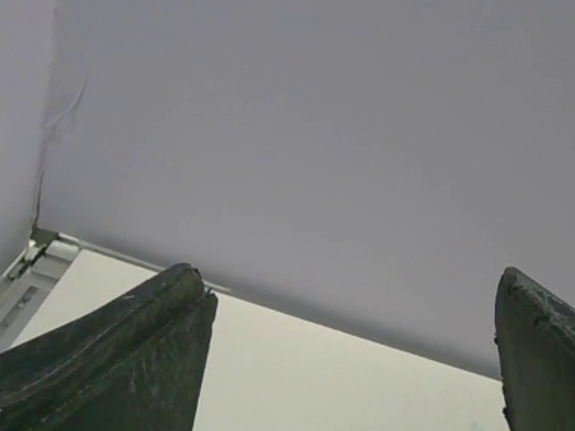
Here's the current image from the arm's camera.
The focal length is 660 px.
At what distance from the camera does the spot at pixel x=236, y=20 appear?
Approximately 55.7 centimeters.
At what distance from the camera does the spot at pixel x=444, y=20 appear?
Approximately 51.4 centimeters.
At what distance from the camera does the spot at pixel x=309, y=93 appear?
Approximately 58.0 centimeters.
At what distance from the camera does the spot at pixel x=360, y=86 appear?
Approximately 56.5 centimeters.
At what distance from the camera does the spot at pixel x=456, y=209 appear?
Approximately 61.3 centimeters.
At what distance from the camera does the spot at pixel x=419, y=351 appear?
Approximately 73.1 centimeters.
